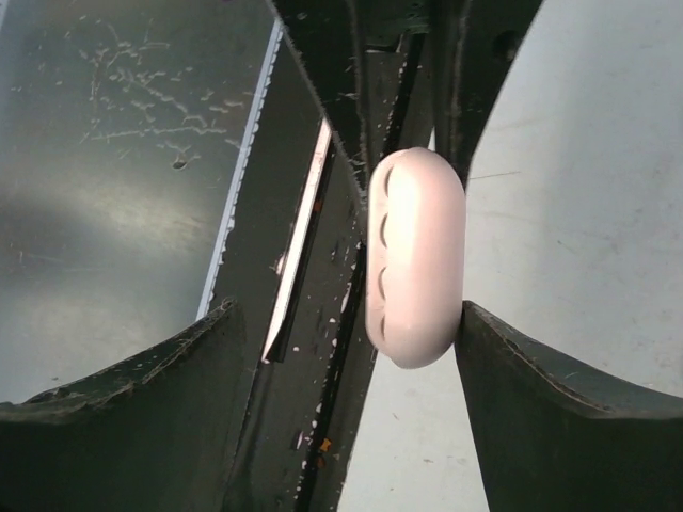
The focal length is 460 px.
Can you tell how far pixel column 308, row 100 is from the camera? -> around 39.8 cm
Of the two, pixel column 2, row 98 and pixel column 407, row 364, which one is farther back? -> pixel column 2, row 98
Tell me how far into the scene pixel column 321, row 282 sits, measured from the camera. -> around 37.9 cm
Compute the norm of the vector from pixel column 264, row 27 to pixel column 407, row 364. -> around 38.2 cm
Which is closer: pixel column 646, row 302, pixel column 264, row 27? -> pixel column 646, row 302
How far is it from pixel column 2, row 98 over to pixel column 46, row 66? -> around 6.4 cm
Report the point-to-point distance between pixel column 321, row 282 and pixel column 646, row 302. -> around 23.7 cm
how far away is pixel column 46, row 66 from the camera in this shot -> around 48.8 cm
